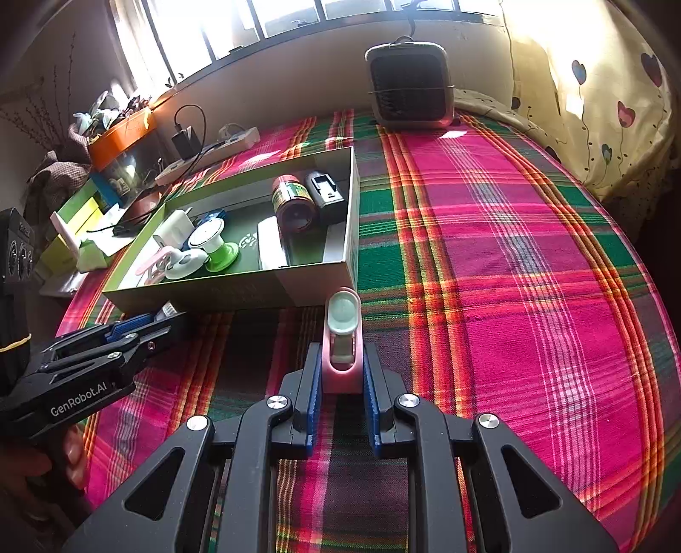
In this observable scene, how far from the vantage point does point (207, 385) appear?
139 millimetres

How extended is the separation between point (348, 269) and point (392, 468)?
0.097 metres

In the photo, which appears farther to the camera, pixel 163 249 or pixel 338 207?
pixel 163 249

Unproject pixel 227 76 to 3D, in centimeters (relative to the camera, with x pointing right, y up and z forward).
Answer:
(-26.6, 49.8, 43.0)

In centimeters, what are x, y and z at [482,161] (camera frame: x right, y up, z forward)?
(15.5, 13.4, 23.0)

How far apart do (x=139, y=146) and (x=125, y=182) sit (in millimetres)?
107

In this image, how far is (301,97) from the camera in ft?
1.532

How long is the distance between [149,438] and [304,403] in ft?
0.455

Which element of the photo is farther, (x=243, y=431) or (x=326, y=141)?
(x=326, y=141)

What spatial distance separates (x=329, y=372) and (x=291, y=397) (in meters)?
0.028

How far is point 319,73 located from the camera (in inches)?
16.56

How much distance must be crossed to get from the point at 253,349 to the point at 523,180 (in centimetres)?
28.0

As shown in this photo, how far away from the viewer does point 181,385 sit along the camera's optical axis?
142mm

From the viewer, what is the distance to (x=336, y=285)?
0.140 meters

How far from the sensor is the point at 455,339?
0.124 meters

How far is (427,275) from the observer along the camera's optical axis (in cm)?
15.4

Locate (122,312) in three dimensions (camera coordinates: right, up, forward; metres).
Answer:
(-0.233, -0.029, 0.209)

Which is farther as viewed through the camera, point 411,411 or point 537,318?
point 537,318

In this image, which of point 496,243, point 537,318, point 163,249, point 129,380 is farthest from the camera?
point 163,249

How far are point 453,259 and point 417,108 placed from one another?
258 mm

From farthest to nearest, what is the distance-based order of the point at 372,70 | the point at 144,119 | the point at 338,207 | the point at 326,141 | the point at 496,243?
the point at 144,119, the point at 326,141, the point at 372,70, the point at 338,207, the point at 496,243

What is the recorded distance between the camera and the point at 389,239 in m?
0.181

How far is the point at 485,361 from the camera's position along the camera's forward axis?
0.367ft
